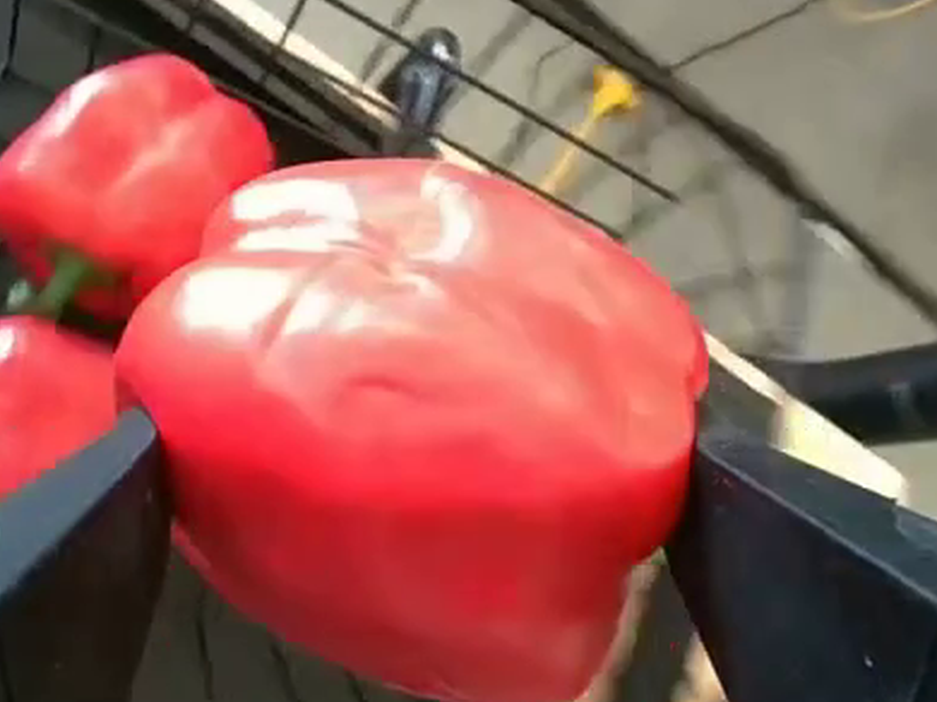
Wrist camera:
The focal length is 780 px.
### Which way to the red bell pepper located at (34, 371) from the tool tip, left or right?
Left

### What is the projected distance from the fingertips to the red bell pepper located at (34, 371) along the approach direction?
11.4 cm

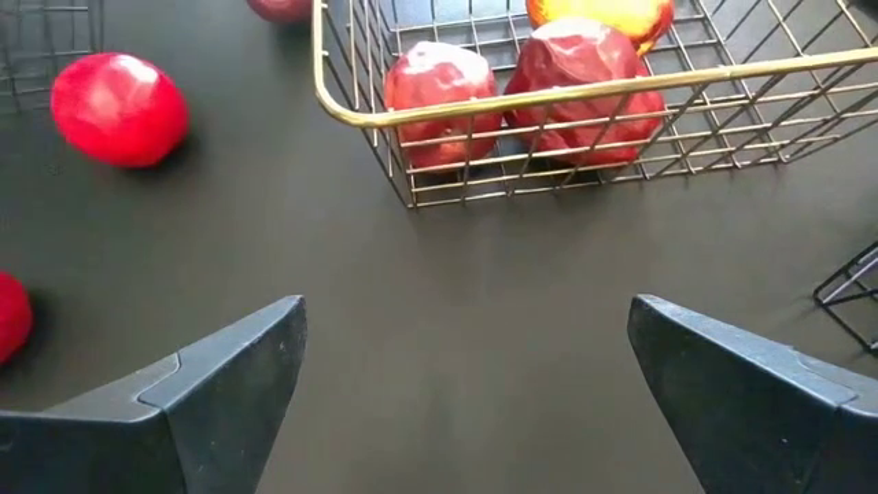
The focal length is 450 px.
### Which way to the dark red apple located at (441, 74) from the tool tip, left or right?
Left

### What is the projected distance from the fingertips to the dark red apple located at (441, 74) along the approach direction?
15.6 cm

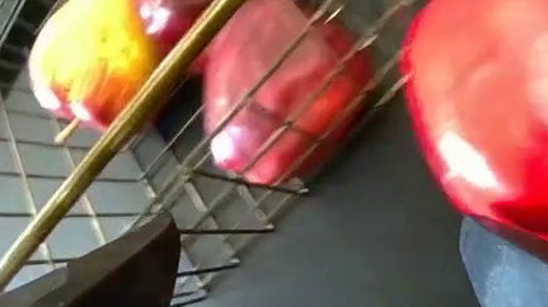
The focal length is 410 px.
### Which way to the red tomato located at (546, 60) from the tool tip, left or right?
Right

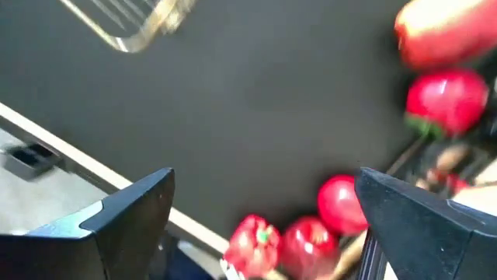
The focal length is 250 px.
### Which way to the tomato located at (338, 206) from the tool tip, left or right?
Right

